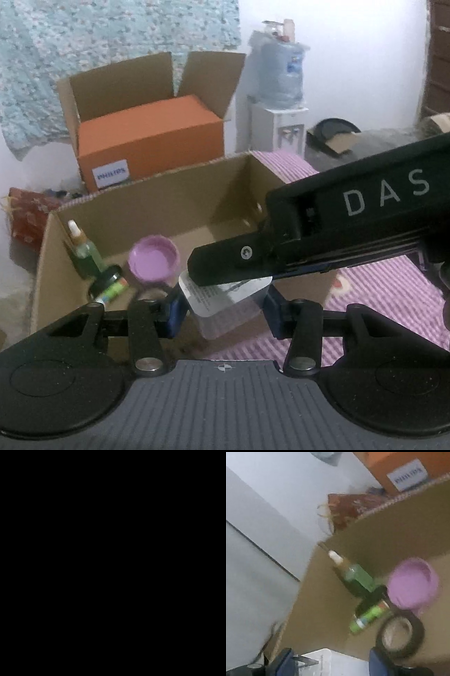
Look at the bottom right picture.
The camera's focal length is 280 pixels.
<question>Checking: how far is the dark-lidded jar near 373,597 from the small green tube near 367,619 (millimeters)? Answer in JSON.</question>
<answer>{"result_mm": 37}</answer>
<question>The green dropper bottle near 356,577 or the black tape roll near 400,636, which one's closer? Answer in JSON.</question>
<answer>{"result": "black tape roll"}</answer>
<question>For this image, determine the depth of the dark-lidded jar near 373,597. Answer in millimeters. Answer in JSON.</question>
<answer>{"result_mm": 405}</answer>
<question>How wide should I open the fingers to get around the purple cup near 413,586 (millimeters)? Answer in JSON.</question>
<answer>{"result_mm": 71}</answer>
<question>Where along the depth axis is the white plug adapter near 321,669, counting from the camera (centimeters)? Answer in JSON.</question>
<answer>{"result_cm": 13.3}</answer>
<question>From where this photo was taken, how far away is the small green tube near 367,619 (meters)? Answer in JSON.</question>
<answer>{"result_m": 0.386}</answer>
